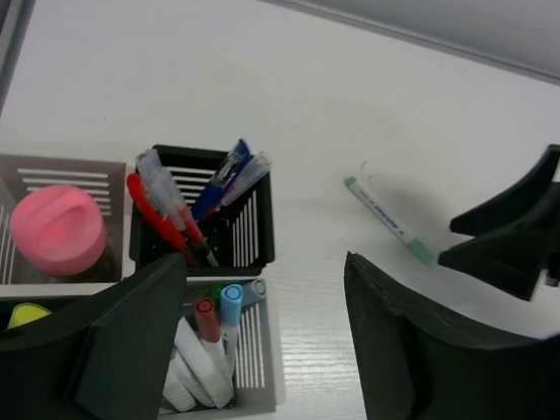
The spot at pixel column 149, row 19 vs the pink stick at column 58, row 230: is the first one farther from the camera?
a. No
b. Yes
b.

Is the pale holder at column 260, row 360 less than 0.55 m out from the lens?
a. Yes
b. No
a.

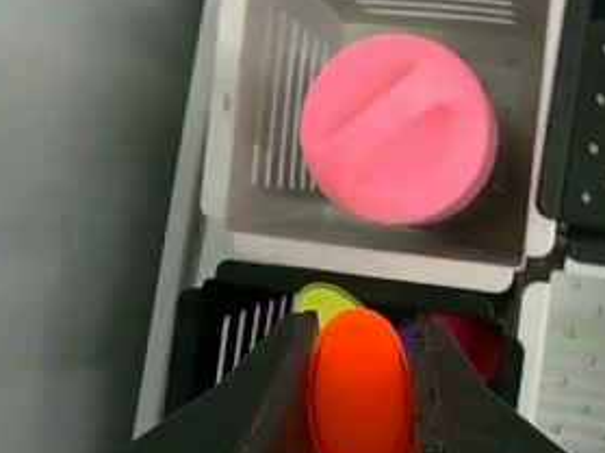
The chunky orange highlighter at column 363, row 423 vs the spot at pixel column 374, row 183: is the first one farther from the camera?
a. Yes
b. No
b.

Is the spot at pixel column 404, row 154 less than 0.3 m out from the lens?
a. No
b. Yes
b.

